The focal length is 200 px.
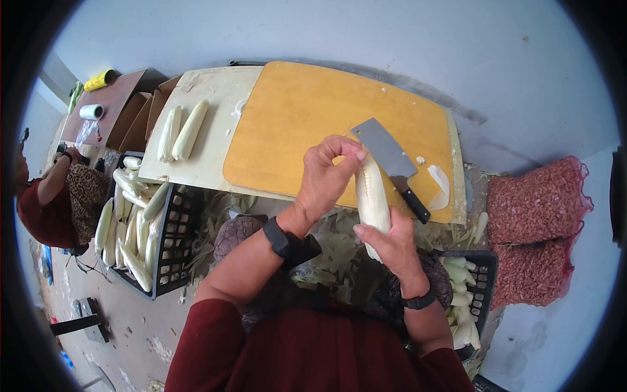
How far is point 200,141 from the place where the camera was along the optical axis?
1.429 ft

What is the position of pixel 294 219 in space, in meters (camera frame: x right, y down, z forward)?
(-0.033, 0.028, 0.246)

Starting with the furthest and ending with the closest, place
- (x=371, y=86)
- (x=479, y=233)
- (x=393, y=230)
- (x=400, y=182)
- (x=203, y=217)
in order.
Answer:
1. (x=479, y=233)
2. (x=203, y=217)
3. (x=371, y=86)
4. (x=400, y=182)
5. (x=393, y=230)

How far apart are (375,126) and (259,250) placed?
1.321 feet

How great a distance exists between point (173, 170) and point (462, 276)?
0.95 m

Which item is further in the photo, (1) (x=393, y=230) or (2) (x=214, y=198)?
(2) (x=214, y=198)

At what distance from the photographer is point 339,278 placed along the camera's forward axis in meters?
0.68

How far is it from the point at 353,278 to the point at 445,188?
0.46 metres

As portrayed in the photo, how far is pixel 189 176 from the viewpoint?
418 millimetres

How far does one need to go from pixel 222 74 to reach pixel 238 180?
38.1 centimetres

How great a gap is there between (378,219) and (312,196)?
10.7 centimetres

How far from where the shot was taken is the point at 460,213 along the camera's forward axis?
47.7 cm

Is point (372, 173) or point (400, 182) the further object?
point (400, 182)

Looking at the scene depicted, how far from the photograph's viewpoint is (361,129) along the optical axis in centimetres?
47.2

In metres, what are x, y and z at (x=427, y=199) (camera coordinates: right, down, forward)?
(0.269, 0.008, 0.460)

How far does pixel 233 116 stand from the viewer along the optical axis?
454 mm

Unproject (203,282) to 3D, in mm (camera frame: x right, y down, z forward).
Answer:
(-170, 124, 235)

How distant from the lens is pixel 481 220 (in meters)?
0.75

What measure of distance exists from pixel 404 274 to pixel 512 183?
34.31 inches

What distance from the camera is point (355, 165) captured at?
25.7 centimetres

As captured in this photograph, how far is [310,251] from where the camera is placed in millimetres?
306

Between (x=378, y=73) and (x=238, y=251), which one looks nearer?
(x=238, y=251)

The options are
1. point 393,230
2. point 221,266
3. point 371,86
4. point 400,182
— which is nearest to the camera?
point 221,266
